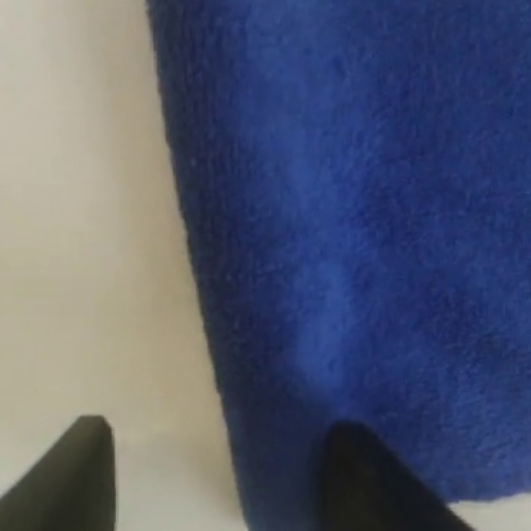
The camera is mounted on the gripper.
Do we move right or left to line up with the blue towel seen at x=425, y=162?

Right

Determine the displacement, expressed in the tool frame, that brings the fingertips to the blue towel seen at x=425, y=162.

Right 3.8 cm, up 4.8 cm, forward 2.4 cm

